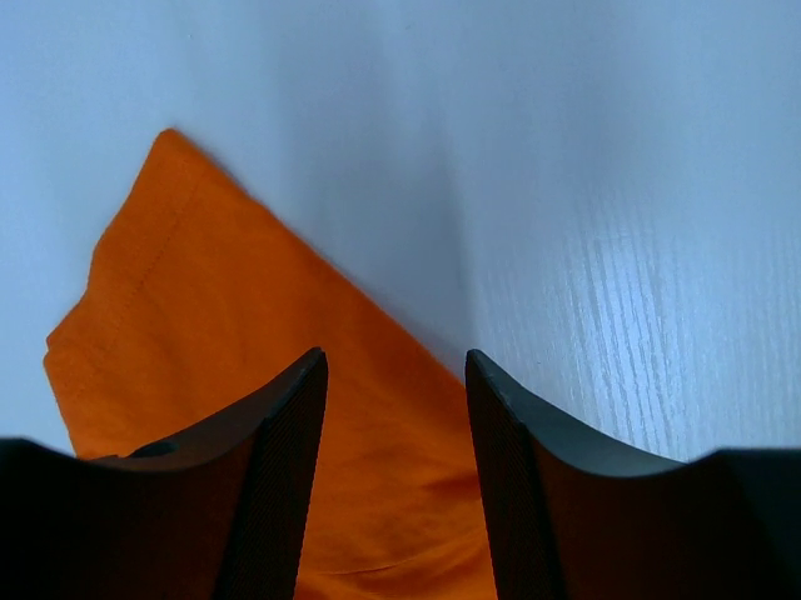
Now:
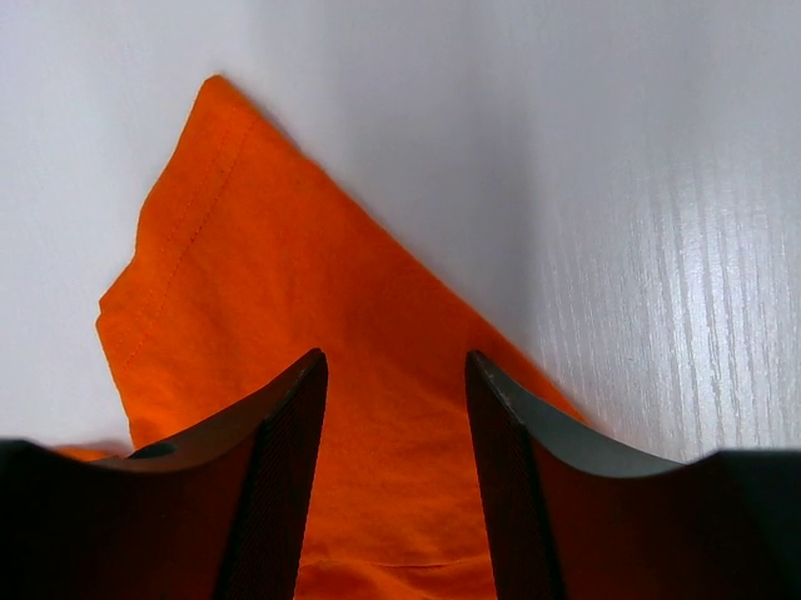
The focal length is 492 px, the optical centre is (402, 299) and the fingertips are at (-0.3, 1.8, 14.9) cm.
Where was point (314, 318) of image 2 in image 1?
[264, 345]
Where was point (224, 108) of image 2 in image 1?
[177, 157]
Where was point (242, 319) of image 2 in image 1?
[194, 348]
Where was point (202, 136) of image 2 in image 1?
[156, 182]
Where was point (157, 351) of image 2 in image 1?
[107, 384]
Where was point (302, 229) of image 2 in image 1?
[251, 263]
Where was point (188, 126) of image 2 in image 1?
[142, 173]
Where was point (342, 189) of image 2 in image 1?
[287, 227]
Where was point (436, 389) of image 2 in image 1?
[378, 402]
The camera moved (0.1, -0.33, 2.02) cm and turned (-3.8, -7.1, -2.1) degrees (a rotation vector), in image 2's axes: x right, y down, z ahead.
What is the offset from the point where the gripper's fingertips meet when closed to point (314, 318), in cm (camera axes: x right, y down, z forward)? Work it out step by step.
Same point in image 1: (264, 345)
Lens distortion: small
With the camera's turn undone = (264, 345) rotated by (3.8, 7.1, 2.1) degrees = (327, 308)
Disparity in x = 327 − 314 = 13 px
Pixels from centre = 327 − 402 = -75 px
Depth = (focal length × move right − pixels from centre × move ahead) ÷ disparity = (492 × 0.1 − (-75) × 2.02) ÷ 13 = (49.2 − (-151.5)) ÷ 13 = 200.7 ÷ 13 = 15.4 cm
Right of the camera = (x − centre x) × depth ÷ focal length = (314 − 402) × 15.4 ÷ 492 = -2.8 cm
Down from the camera = (y − centre y) × depth ÷ focal length = (318 − 299) × 15.4 ÷ 492 = 0.6 cm
From the fingertips = (right, down, depth) − fingertips = (-2.8, 0.6, 15.4) − (-0.3, 1.8, 14.9) = (-2.5, -1.2, 0.5) cm
If I closed now, would that point be between the fingertips? maybe
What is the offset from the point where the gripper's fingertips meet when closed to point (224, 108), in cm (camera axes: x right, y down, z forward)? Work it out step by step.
Same point in image 1: (177, 157)
Lens distortion: small
With the camera's turn undone = (177, 157) rotated by (3.8, 7.1, 2.1) degrees = (249, 122)
Disparity in x = 249 − 224 = 25 px
Pixels from centre = 249 − 402 = -153 px
Depth = (focal length × move right − pixels from centre × move ahead) ÷ disparity = (492 × 0.1 − (-153) × 2.02) ÷ 25 = (49.2 − (-309.06)) ÷ 25 = 358.26 ÷ 25 = 14.3 cm
Right of the camera = (x − centre x) × depth ÷ focal length = (224 − 402) × 14.3 ÷ 492 = -5.2 cm
Down from the camera = (y − centre y) × depth ÷ focal length = (108 − 299) × 14.3 ÷ 492 = -5.6 cm
From the fingertips = (right, down, depth) − fingertips = (-5.2, -5.6, 14.3) − (-0.3, 1.8, 14.9) = (-4.9, -7.4, -0.6) cm
If I closed now, would that point be between the fingertips? no
